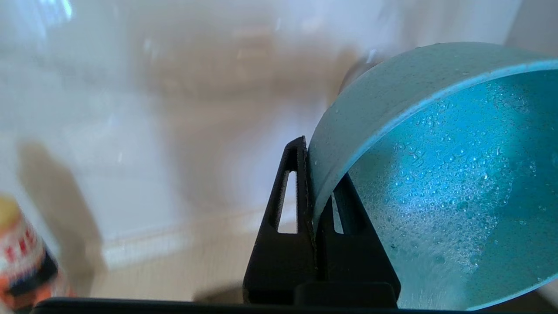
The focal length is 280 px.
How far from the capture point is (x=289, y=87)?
441 mm

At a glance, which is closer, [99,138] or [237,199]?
[99,138]

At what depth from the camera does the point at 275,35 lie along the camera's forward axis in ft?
1.292

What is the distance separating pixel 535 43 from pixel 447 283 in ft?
1.975

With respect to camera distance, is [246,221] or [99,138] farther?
[246,221]

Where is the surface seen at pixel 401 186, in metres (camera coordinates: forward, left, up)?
(0.180, -0.077, -0.016)

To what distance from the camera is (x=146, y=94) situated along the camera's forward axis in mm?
372

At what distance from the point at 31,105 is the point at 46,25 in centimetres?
9.7

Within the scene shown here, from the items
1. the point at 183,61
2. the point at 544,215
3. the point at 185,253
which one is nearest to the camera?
the point at 544,215

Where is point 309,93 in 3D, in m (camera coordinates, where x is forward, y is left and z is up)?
(0.459, -0.048, 0.109)

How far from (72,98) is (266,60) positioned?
0.832 feet

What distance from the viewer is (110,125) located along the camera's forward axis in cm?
37.4

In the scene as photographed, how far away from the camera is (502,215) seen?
0.561 ft

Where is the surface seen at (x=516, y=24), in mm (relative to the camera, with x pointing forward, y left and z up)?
(546, -461, 266)

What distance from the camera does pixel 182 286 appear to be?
0.426 m

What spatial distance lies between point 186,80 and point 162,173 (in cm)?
14.8

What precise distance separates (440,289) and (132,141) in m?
0.391

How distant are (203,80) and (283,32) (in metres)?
0.129

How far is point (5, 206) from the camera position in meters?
0.288

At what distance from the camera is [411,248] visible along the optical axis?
18.1 centimetres

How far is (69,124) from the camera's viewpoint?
357 millimetres

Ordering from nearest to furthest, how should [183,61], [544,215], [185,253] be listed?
[544,215] → [183,61] → [185,253]
